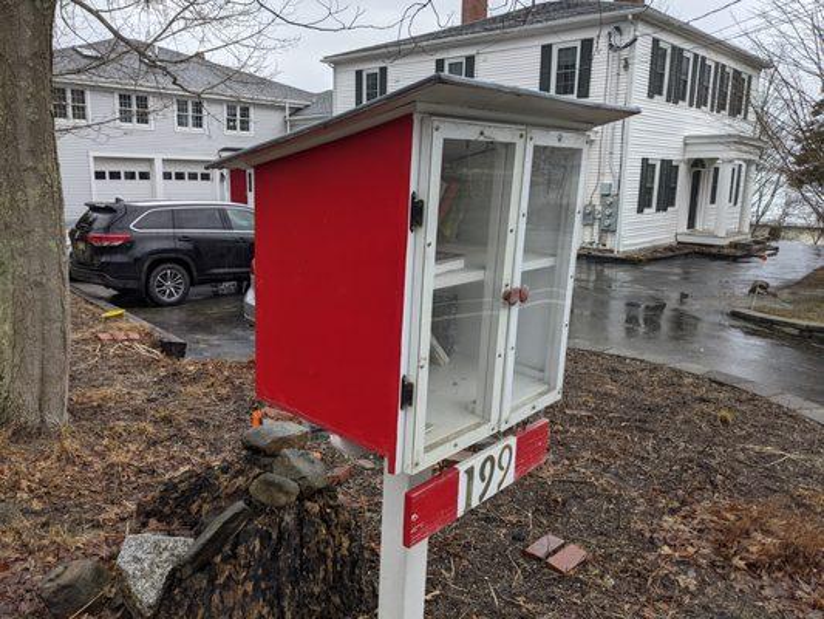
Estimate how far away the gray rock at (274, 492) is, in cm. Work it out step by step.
Opposite edges: (250, 484), (297, 497)
Physical span ≈ 17.5 cm
Span in pixels = √((297 − 250)² + (497 − 484)²) = 49 px
Focal length ≈ 640 px
Depth = focal length × physical span ÷ span in pixels = 640 × 17.5 ÷ 49 = 228.6 cm
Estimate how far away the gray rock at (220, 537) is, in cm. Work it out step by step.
Opposite edges: (246, 503), (183, 572)
Physical span ≈ 31.3 cm
Span in pixels = √((246 − 183)² + (572 − 503)²) = 93 px
Depth = focal length × physical span ÷ span in pixels = 640 × 31.3 ÷ 93 = 215.4 cm
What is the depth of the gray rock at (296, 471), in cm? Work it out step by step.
Opposite edges: (278, 454), (327, 484)
Physical span ≈ 21.6 cm
Span in pixels = √((327 − 278)² + (484 − 454)²) = 57 px
Depth = focal length × physical span ÷ span in pixels = 640 × 21.6 ÷ 57 = 242.5 cm
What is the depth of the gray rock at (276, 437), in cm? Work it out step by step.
Opposite edges: (242, 436), (308, 438)
Physical span ≈ 26.2 cm
Span in pixels = √((308 − 242)² + (438 − 436)²) = 66 px
Depth = focal length × physical span ÷ span in pixels = 640 × 26.2 ÷ 66 = 254.1 cm
